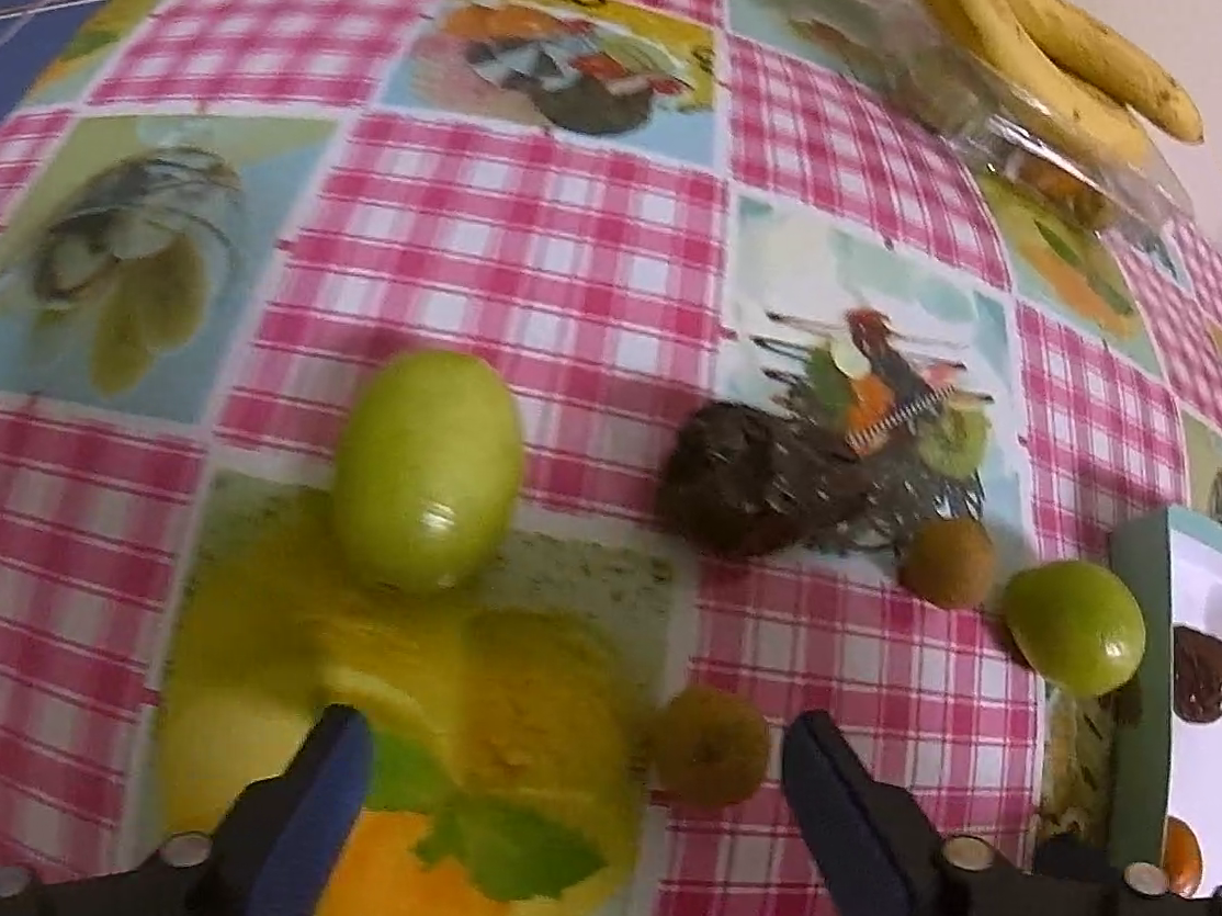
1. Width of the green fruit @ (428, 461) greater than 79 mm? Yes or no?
no
